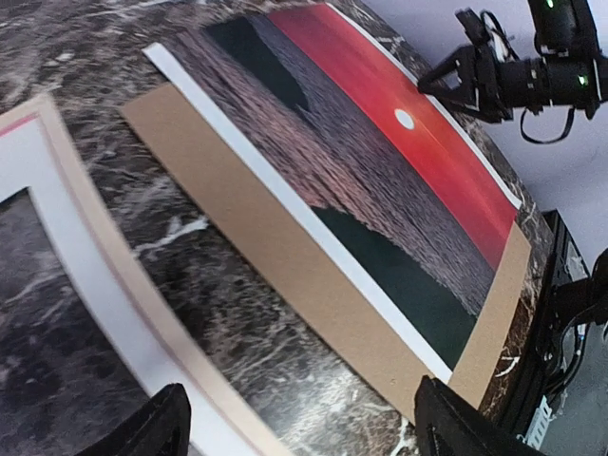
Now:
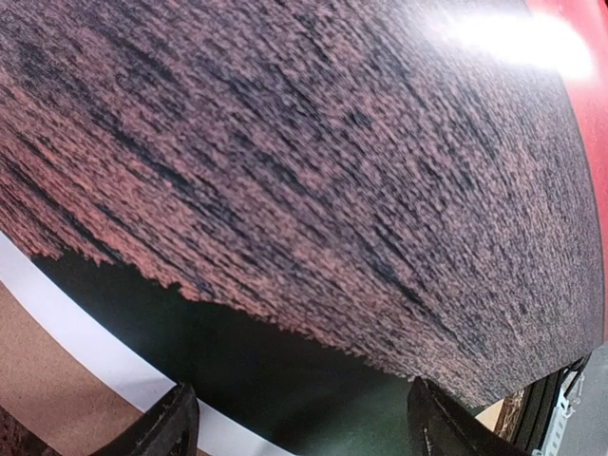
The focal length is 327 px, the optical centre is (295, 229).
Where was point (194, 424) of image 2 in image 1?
on the gripper
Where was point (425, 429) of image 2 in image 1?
on the gripper
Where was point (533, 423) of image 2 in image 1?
[517, 412]
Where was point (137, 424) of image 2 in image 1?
on the gripper
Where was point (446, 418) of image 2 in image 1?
on the gripper
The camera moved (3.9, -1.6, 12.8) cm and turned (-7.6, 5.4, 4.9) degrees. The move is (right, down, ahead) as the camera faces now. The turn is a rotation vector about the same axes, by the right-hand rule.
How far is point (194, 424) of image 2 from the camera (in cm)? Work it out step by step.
Same point in image 1: it moves with the camera, so can't triangulate
Depth by eye: about 8.8 cm
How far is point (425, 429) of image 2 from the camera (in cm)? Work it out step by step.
Same point in image 1: it moves with the camera, so can't triangulate
Depth by eye: about 7.7 cm
